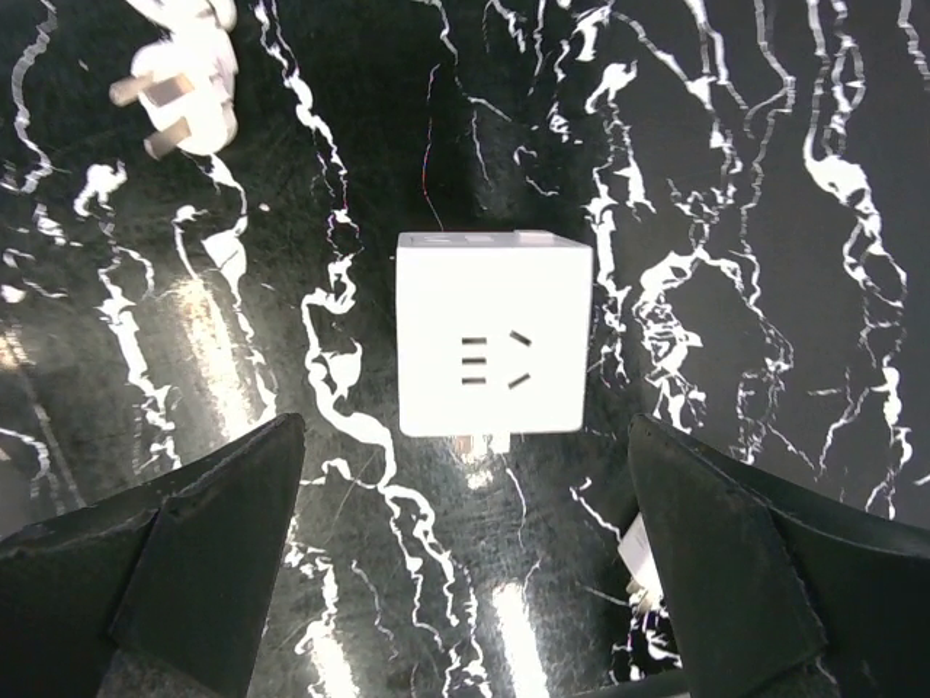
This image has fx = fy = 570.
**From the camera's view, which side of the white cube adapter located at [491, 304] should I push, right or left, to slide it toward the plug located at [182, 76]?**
right

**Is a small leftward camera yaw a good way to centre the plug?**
yes

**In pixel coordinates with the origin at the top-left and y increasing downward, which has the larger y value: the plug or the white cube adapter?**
the white cube adapter

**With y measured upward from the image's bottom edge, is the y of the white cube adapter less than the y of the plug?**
yes

